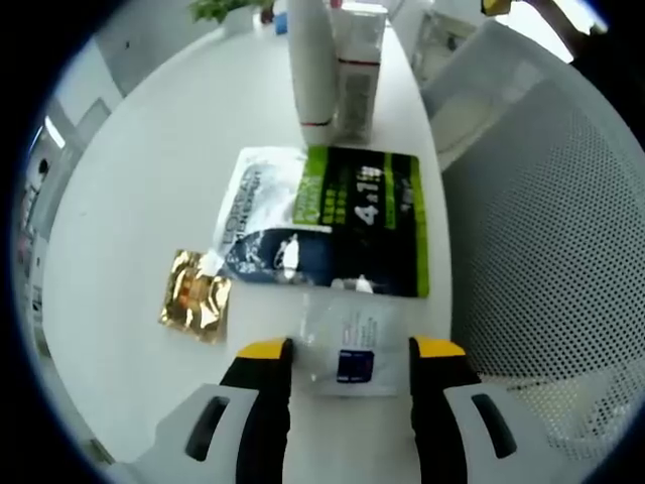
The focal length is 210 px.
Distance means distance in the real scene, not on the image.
If I drew a straight line from point (298, 309) to point (168, 216), how long would it be? around 15.3cm
If I drew a straight line from point (341, 419) to point (280, 197), how long would it be? around 16.2cm
If I drew a straight line from point (291, 133) to point (323, 310), how long would it be? around 15.9cm
Compute the depth difference, point (280, 197) minus point (298, 309). around 2.3cm
How far does the camera sit from point (357, 212)? around 14.7cm
What's the distance to point (291, 133) from the camera position? around 17.8cm
